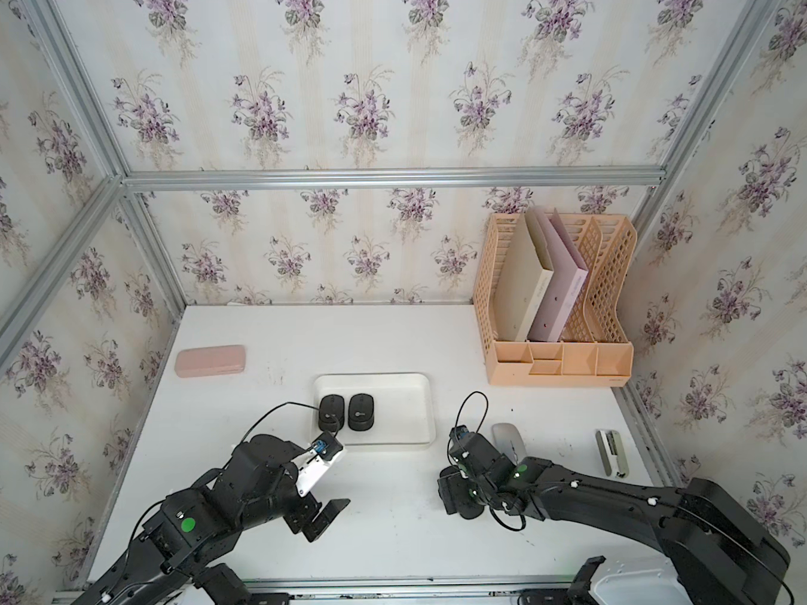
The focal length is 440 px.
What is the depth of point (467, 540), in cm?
85.2
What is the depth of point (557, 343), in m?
1.03
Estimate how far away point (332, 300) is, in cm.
126.1
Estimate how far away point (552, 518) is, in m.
0.59
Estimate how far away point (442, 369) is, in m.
1.09
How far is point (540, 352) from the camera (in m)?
1.05
